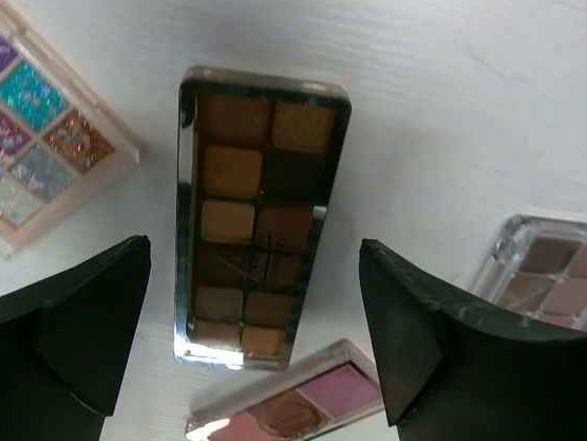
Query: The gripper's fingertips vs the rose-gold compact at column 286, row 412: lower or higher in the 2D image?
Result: higher
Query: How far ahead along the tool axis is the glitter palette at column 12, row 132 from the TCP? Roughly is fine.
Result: 0.02m
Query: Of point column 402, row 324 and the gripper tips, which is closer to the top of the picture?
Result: the gripper tips
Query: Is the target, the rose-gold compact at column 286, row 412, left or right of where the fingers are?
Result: right
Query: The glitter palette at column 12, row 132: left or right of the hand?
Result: left
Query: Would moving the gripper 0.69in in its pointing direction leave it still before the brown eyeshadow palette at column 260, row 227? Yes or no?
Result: no
